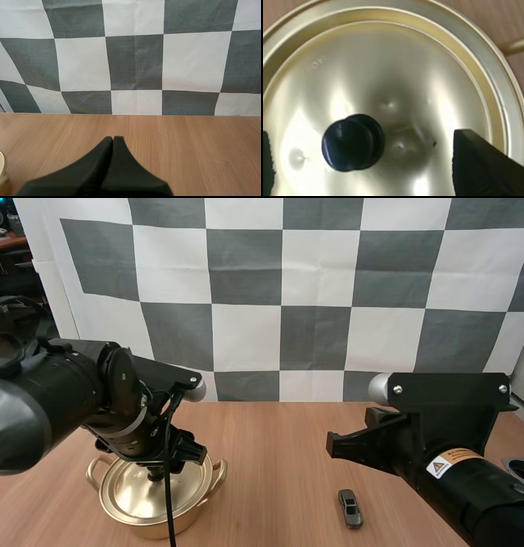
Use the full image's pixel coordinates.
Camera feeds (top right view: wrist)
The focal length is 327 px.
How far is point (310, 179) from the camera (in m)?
0.177
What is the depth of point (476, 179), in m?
0.091
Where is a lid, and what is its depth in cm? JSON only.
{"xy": [399, 69], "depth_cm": 18.0}
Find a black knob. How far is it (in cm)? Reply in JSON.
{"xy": [353, 143], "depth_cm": 14.3}
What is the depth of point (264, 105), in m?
0.187
